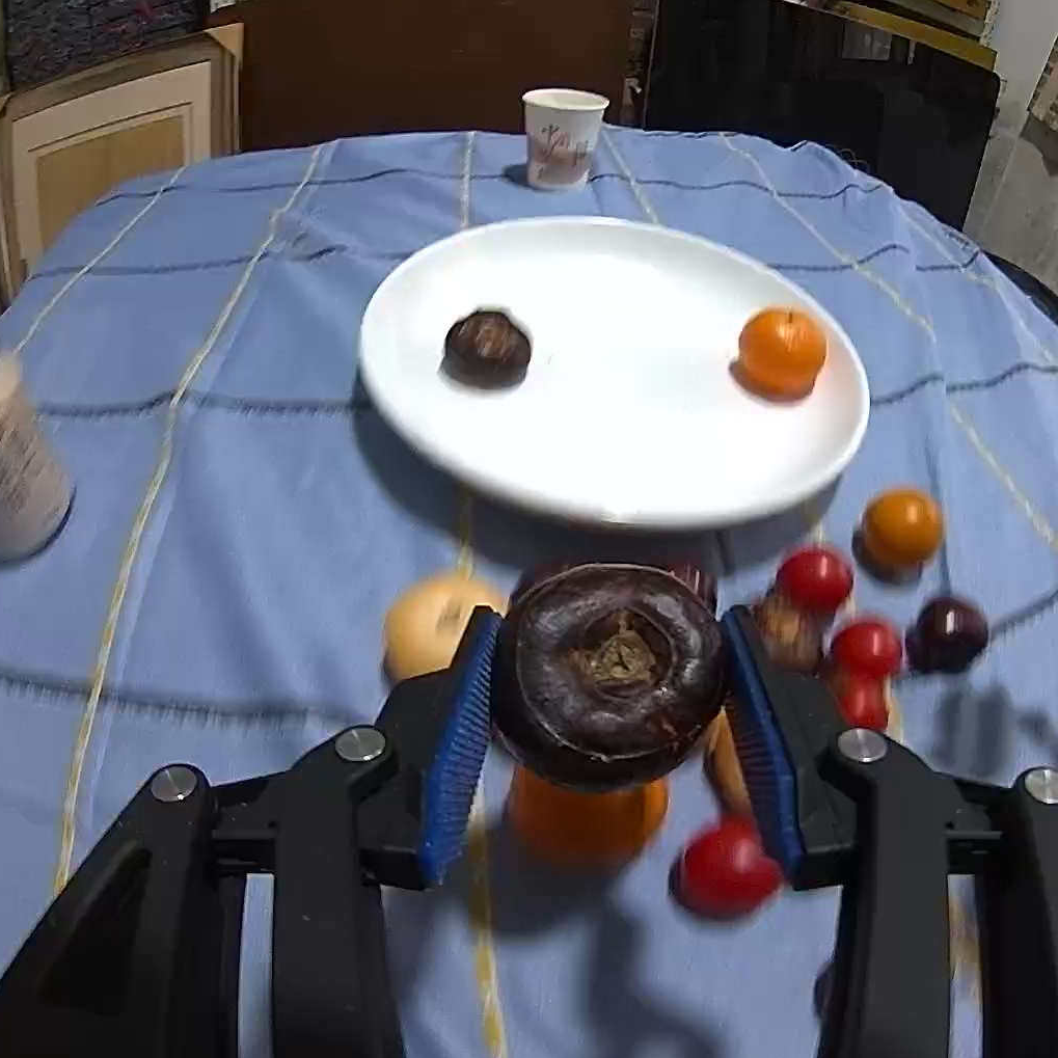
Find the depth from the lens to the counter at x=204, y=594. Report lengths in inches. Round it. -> 8 inches.
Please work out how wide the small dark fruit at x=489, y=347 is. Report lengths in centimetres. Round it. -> 4 centimetres.
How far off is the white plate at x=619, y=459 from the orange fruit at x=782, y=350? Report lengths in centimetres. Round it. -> 10 centimetres.
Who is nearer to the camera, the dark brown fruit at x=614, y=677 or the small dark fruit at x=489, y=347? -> The dark brown fruit.
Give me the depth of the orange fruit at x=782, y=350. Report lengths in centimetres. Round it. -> 31 centimetres.
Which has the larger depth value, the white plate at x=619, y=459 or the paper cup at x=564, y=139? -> The paper cup.
